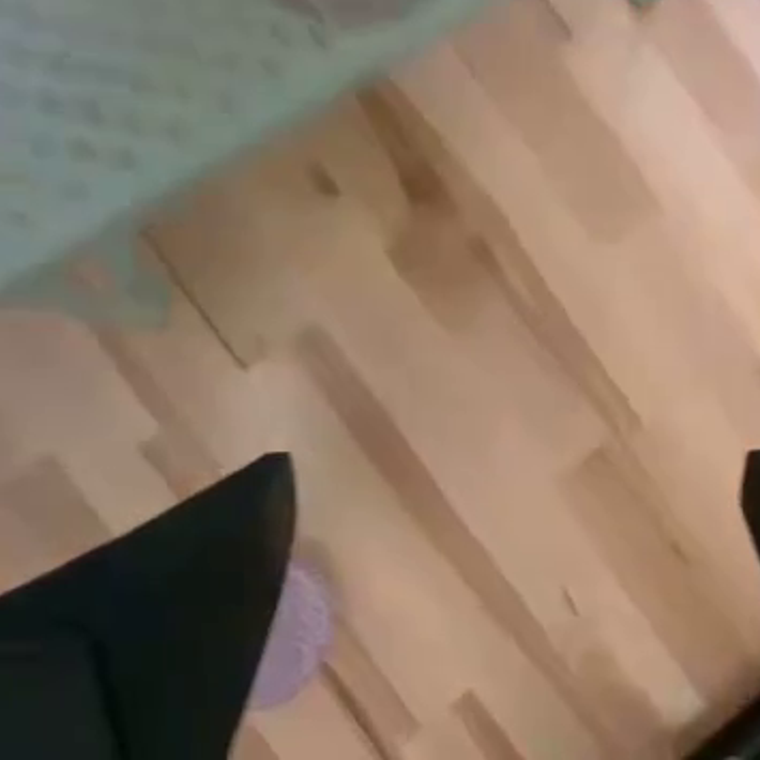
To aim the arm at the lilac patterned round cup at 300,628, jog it 8.0 cm left and 14.2 cm down.
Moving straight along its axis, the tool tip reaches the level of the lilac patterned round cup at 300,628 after 13.3 cm.
